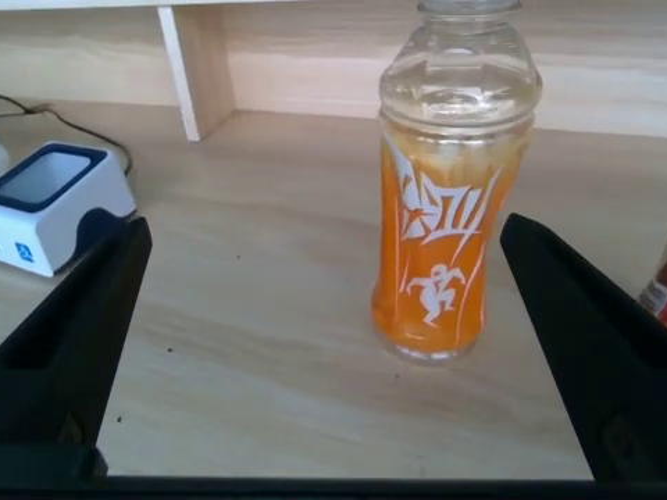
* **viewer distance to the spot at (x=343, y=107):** 0.539m
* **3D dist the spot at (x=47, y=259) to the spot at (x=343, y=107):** 0.355m
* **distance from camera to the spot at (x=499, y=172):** 0.211m
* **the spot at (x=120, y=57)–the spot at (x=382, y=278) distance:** 0.543m
